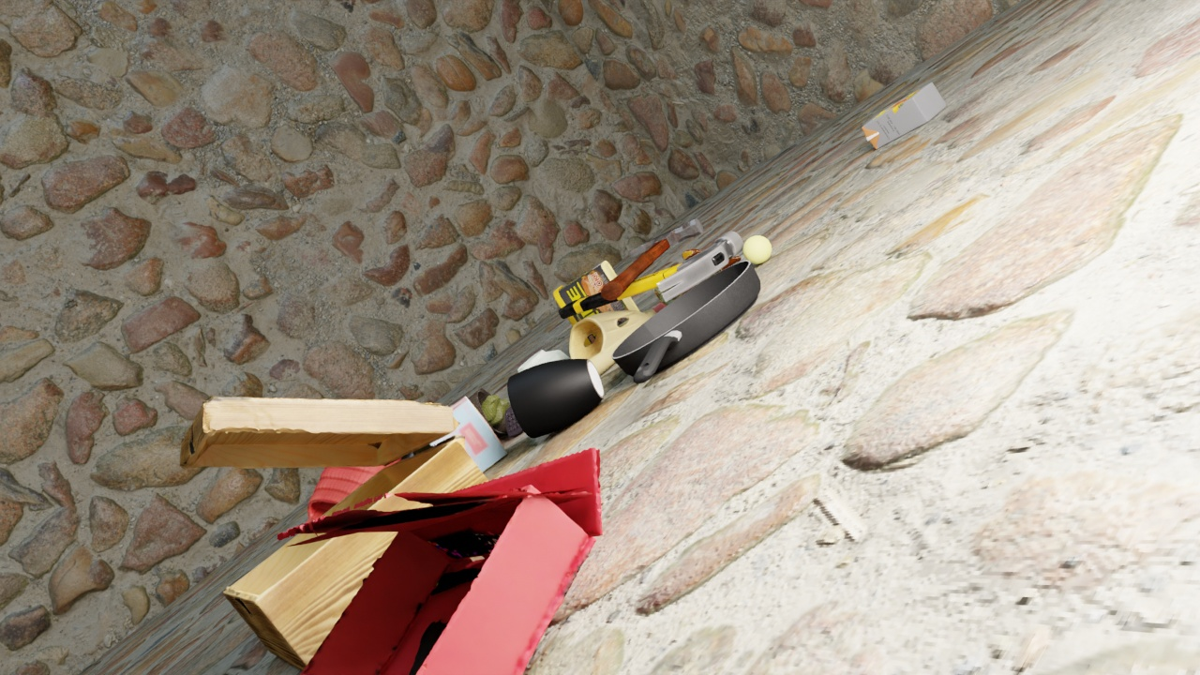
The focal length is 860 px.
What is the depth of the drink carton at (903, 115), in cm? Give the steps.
Opposite edges: (866, 138), (941, 95)
True size across the view ≈ 14.9 cm
Size in the image = √((941 - 866)² + (138 - 95)²) = 86 px
Depth = focal length × true size / size in the image = 860 × 14.9 / 86 = 149.0 cm
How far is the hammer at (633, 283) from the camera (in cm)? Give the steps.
Opposite edges: (559, 315), (740, 236)
True size across the view ≈ 29.4 cm
Size in the image = √((740 - 559)² + (315 - 236)²) = 197 px
Depth = focal length × true size / size in the image = 860 × 29.4 / 197 = 128.3 cm
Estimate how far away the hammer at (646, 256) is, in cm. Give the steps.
Opposite edges: (603, 298), (699, 220)
True size across the view ≈ 18.1 cm
Size in the image = √((699 - 603)² + (298 - 220)²) = 124 px
Depth = focal length × true size / size in the image = 860 × 18.1 / 124 = 125.5 cm
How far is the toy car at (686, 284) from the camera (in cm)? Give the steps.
Opposite edges: (664, 302), (711, 274)
True size across the view ≈ 8.3 cm
Size in the image = √((711 - 664)² + (302 - 274)²) = 55 px
Depth = focal length × true size / size in the image = 860 × 8.3 / 55 = 129.8 cm
